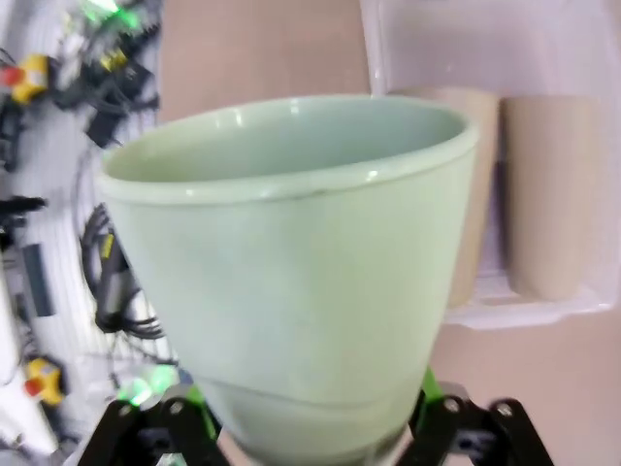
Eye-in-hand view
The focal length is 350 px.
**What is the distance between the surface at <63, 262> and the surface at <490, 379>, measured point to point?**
Approximately 696 millimetres.

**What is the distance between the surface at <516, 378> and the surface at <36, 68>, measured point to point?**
Approximately 870 millimetres.

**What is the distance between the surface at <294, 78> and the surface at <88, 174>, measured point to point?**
Approximately 421 millimetres.

